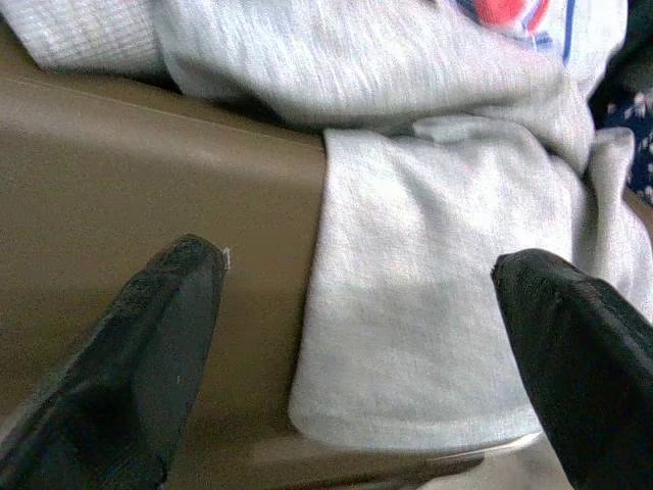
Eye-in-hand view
Q: The hanging grey cloth at x=408, y=338 is how far from the camera (inches)? Use a full sentence. If it isn't there, say "N/A".
A: The hanging grey cloth at x=408, y=338 sits 6 inches from the camera.
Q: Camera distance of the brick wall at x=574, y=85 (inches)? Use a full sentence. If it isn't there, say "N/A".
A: N/A
